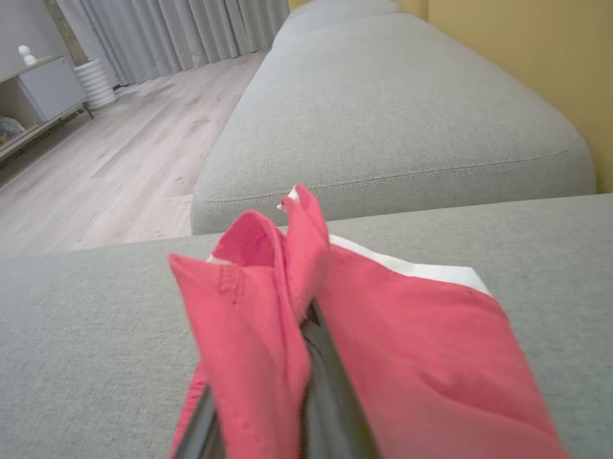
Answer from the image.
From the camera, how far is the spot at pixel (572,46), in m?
0.476 m from the camera.
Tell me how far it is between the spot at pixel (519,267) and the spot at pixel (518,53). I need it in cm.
Close to 58.4 cm.
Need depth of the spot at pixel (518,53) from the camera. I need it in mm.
619 mm from the camera.
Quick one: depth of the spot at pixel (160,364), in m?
The spot at pixel (160,364) sits about 0.194 m away.
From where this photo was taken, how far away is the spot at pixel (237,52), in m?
3.239 m, roughly.
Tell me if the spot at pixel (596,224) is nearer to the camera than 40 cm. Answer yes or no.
yes
